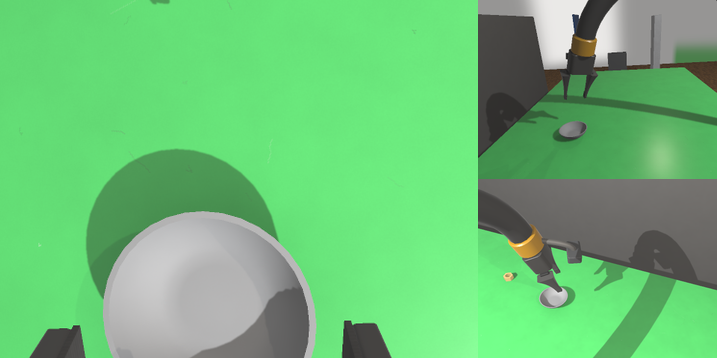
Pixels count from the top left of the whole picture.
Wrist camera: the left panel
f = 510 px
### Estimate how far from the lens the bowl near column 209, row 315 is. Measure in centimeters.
25.7 centimeters

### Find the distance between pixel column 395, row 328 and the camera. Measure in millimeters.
243 millimeters

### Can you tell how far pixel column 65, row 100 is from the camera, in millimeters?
269 millimeters

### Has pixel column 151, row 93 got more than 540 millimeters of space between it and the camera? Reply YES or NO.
NO

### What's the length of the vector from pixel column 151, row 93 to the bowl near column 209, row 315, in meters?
0.115 meters

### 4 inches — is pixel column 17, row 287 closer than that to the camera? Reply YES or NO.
NO

